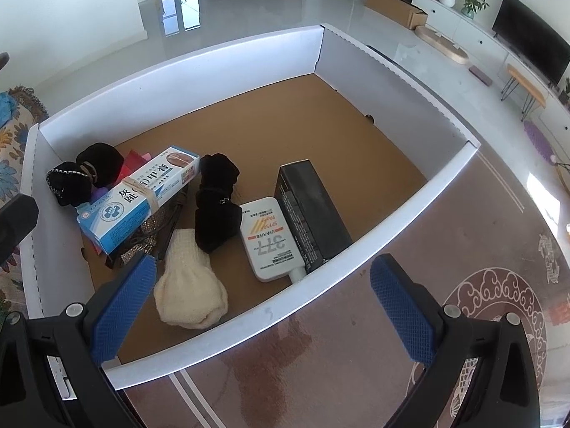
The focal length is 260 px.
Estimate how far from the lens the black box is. ~22.4 centimeters
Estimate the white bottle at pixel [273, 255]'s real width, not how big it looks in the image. ~5.0 centimeters
